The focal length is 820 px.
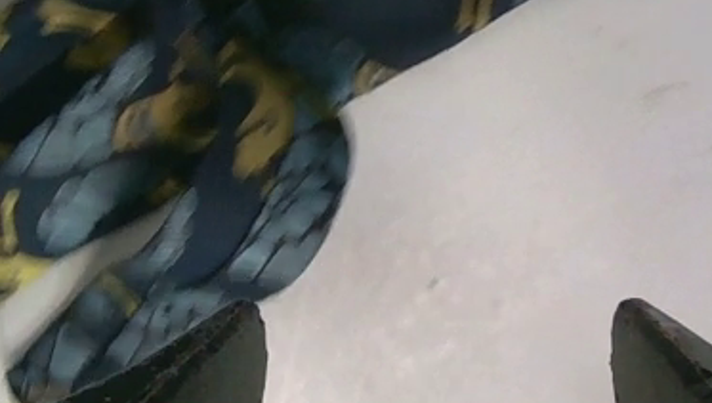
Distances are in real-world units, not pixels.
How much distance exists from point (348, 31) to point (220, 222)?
54 millimetres

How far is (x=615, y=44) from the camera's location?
19.8cm

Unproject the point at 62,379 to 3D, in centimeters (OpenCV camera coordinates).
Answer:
(-8.6, 5.3, 25.1)

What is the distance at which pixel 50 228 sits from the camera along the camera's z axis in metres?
0.22

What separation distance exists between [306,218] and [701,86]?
0.10 m

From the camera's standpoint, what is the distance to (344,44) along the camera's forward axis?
7.73 inches

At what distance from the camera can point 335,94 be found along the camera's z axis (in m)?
0.20

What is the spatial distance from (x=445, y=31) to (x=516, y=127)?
33 mm

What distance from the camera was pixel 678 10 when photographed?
0.632 ft

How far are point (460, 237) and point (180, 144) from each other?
7.7 centimetres

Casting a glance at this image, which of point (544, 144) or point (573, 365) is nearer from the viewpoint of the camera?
point (544, 144)

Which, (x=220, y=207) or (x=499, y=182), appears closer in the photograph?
(x=220, y=207)

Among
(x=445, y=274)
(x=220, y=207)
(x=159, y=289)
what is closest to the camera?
(x=220, y=207)

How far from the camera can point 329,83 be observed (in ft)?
0.66

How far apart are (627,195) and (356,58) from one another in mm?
81

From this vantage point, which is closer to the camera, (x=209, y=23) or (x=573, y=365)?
(x=209, y=23)

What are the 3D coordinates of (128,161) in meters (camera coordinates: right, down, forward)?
(-0.055, -0.010, 0.208)

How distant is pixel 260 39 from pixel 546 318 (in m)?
0.11

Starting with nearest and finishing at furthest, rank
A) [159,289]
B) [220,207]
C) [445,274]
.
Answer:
1. [220,207]
2. [159,289]
3. [445,274]

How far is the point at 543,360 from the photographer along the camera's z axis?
9.35 inches

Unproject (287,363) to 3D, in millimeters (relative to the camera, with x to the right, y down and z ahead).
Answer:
(-20, 49, 248)

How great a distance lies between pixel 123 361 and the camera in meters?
0.24

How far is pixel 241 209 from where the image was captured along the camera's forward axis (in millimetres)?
177
